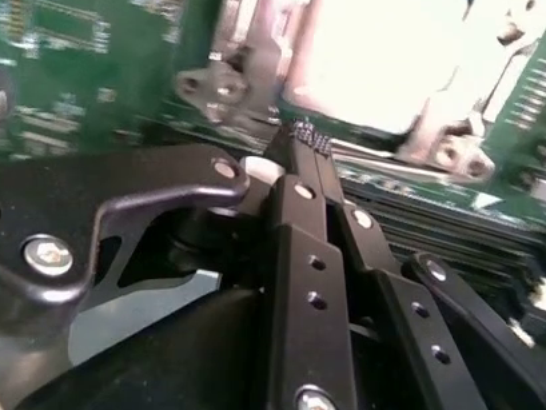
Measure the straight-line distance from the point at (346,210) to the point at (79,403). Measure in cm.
8 cm
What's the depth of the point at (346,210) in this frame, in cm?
13 cm
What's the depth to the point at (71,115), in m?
0.17 m
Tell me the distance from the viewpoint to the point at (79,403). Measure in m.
0.06 m
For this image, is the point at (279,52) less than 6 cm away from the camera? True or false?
False
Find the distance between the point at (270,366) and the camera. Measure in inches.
3 in
